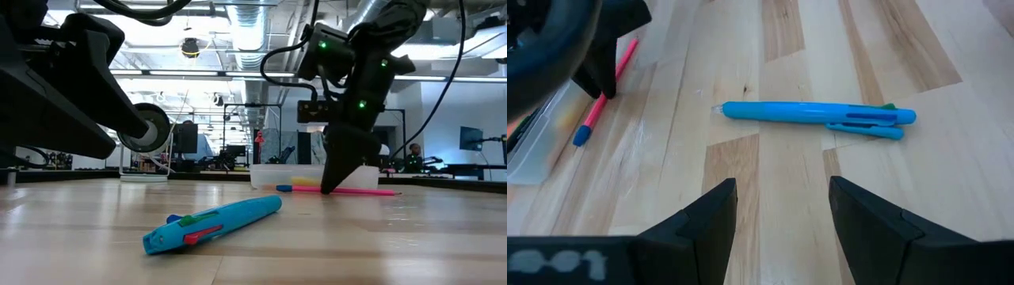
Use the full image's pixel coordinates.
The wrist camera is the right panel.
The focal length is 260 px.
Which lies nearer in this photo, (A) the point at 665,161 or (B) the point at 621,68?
(A) the point at 665,161

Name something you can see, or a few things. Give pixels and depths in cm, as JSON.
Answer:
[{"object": "light blue pen", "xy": [815, 117], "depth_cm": 16.7}]

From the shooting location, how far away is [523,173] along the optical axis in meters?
0.256

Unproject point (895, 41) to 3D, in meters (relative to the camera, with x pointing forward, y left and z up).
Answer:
(0.183, -0.096, 0.074)

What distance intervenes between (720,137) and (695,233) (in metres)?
0.148

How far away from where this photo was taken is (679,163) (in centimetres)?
21.0

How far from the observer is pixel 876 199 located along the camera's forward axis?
83mm

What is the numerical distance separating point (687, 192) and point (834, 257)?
11.3 cm

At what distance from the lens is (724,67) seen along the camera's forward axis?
250 millimetres

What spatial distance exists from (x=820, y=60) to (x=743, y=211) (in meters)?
0.130

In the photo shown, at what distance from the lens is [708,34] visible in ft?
0.963

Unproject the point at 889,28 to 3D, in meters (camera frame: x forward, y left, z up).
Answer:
(0.190, -0.096, 0.087)

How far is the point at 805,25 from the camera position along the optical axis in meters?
0.232

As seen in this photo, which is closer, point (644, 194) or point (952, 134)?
point (952, 134)

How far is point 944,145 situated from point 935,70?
5.4 centimetres

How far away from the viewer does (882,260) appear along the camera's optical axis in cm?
6.8

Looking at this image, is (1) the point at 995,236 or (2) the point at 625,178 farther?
(2) the point at 625,178

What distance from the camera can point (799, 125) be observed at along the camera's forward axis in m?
0.181
